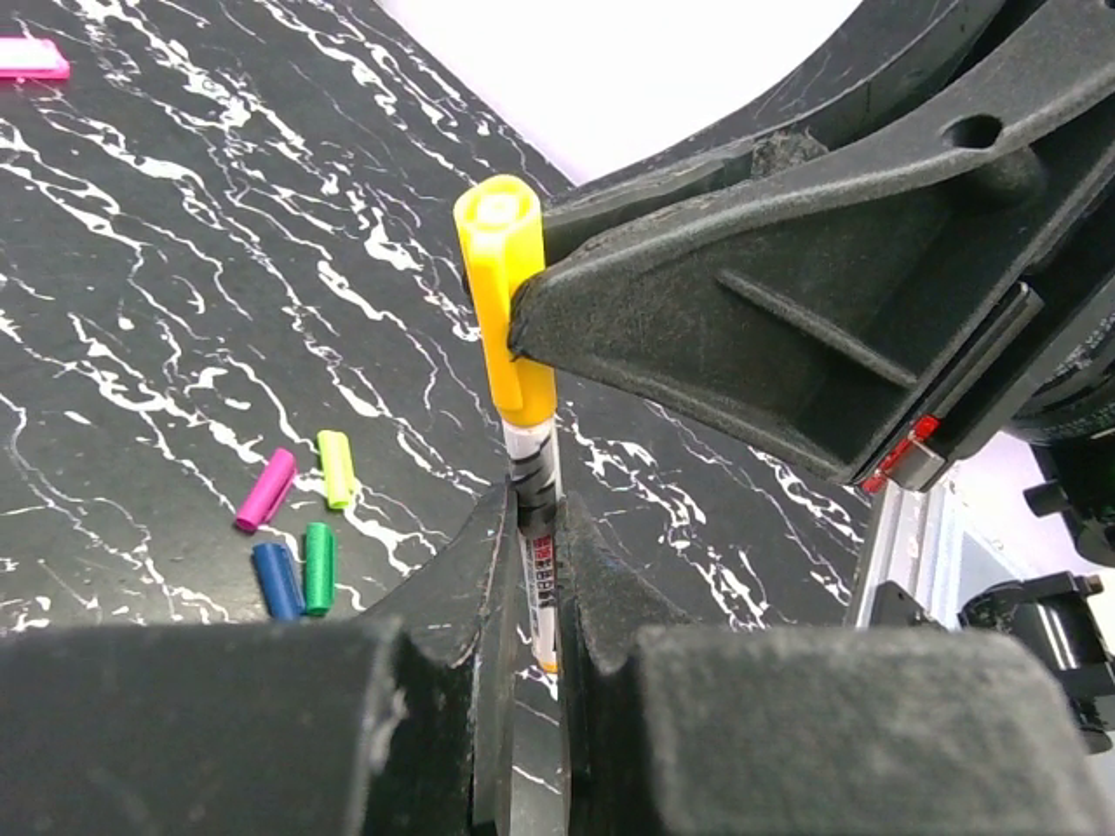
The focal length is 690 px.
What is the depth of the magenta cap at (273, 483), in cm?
32.6
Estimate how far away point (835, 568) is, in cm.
51.4
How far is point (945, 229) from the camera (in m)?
0.127
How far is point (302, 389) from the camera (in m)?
0.371
